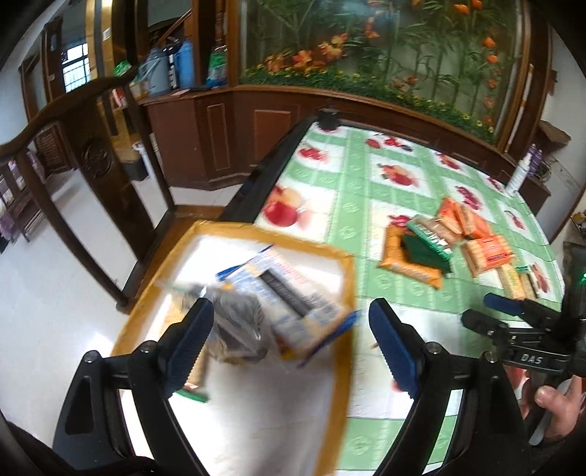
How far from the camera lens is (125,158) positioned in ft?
4.897

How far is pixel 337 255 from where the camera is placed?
231mm

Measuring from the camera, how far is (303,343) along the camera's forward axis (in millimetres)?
155

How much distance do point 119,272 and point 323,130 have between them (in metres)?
1.292

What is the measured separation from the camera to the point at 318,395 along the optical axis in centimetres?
16.6

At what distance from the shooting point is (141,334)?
0.538 feet

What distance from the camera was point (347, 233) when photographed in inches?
12.16

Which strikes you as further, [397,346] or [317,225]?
[317,225]

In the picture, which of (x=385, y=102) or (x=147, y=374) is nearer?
(x=147, y=374)

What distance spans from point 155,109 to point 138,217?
107.9cm

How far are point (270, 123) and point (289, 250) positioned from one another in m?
1.238

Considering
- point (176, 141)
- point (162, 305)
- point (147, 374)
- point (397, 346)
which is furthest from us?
point (176, 141)

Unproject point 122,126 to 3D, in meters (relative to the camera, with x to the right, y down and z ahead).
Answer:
(-1.365, -0.939, 1.264)

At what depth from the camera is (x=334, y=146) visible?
496mm

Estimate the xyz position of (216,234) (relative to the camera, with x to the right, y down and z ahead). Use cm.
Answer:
(-8.6, -0.9, 25.2)

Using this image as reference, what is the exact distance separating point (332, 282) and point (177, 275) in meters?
0.171

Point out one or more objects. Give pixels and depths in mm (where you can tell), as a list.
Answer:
- crinkled clear packet (238, 330)
- blue-edged cracker pack (286, 297): 185 mm
- wooden chair (99, 161)

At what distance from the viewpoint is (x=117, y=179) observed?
0.417 metres
